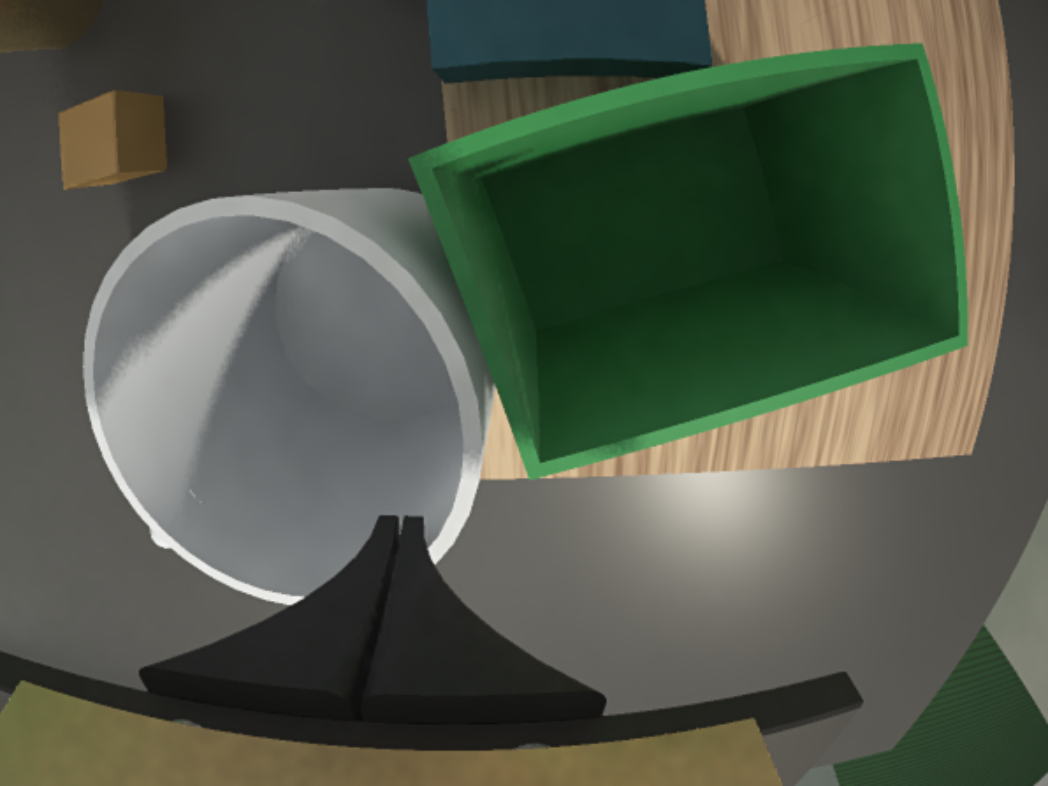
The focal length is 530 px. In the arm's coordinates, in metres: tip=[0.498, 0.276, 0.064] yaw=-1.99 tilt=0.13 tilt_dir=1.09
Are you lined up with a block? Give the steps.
Block: at (567, 37)
Going straight down, the gripper lands at: (460, 370)
Offset right in the picture ≈ 0.030 m
Offset up in the picture ≈ 0.102 m
Picture right, in the arm's axes = (cos(yaw), sin(yaw)) = (cos(-1.99), sin(-1.99)) = (-0.407, -0.913)
Picture up, in the arm's axes = (-sin(yaw), cos(yaw)) = (0.913, -0.407)
Move = offset right · picture right + offset up · picture up = 0.030 · (-0.407, -0.913) + 0.102 · (0.913, -0.407) = (0.081, -0.069) m
Goal = tip + move = (0.498, 0.276) + (0.081, -0.069) = (0.579, 0.207) m
Length of the move = √(0.081² + (-0.069)²) = 0.106 m
Lined up (within 0.02 m)? 0.106 ≥ 0.02, so no
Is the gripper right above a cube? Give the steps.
Cube: at (113, 139)
Going straight down, the gripper lands at: (460, 370)
Offset right in the picture ≈ -0.110 m
Offset up in the picture ≈ 0.087 m
Picture right, in the arm's axes = (cos(yaw), sin(yaw)) = (cos(-1.99), sin(-1.99)) = (-0.407, -0.913)
Picture up, in the arm's axes = (-sin(yaw), cos(yaw)) = (0.913, -0.407)
Move = offset right · picture right + offset up · picture up = -0.110 · (-0.407, -0.913) + 0.087 · (0.913, -0.407) = (0.124, 0.065) m
Goal = tip + move = (0.498, 0.276) + (0.124, 0.065) = (0.622, 0.341) m
Length of the move = √(0.124² + 0.065²) = 0.140 m
Lined up (within 0.02 m)? 0.140 ≥ 0.02, so no
